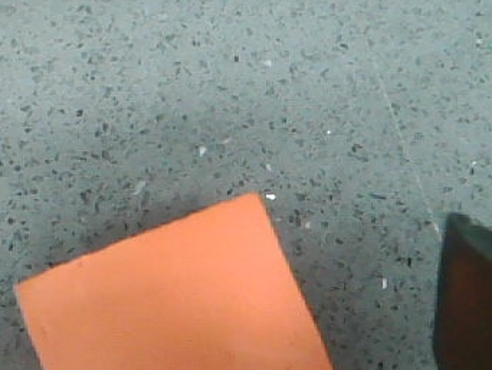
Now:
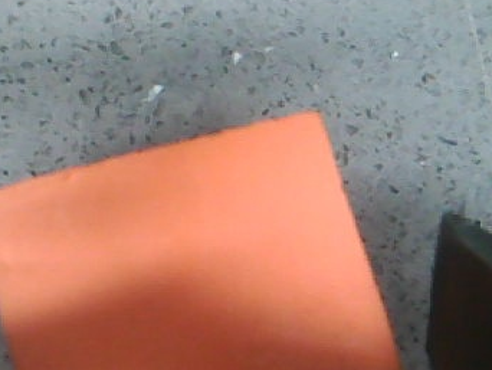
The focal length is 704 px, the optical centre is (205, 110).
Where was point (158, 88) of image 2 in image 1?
[143, 183]
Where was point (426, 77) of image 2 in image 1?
[355, 147]
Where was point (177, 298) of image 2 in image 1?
[166, 340]
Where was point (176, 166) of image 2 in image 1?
[156, 245]
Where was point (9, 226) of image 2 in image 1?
[43, 303]
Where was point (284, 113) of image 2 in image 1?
[244, 190]
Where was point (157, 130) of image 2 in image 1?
[145, 216]
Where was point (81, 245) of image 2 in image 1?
[94, 310]
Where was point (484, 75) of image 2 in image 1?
[401, 140]
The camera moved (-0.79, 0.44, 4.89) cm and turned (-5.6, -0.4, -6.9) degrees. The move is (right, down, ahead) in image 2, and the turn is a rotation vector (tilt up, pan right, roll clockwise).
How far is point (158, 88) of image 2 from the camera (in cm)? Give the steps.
In image 1: (143, 183)
Lens distortion: small
Corrected for the turn = (143, 183) rotated by (5.6, 0.4, 6.9) degrees = (144, 106)
Parallax in y = 106 - 88 = 18 px
Pixels from centre = 106 - 110 = -4 px
Depth = (focal length * move down - pixels from centre * move ahead) / parallax = (704 * 0.44 - (-4) * 4.89) / 18 = (309.76 - (-19.56)) / 18 = 329.32 / 18 = 18.3 cm
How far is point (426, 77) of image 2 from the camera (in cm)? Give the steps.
In image 1: (355, 147)
Lens distortion: small
Corrected for the turn = (355, 147) rotated by (5.6, 0.4, 6.9) degrees = (358, 96)
Parallax in x = 358 - 426 = -68 px
Pixels from centre = 358 - 205 = 153 px
Depth = (focal length * move right - pixels from centre * move ahead) / parallax = (704 * (-0.79) - 153 * 4.89) / (-68) = (-556.16 - 748.17) / (-68) = -1304.33 / (-68) = 19.2 cm
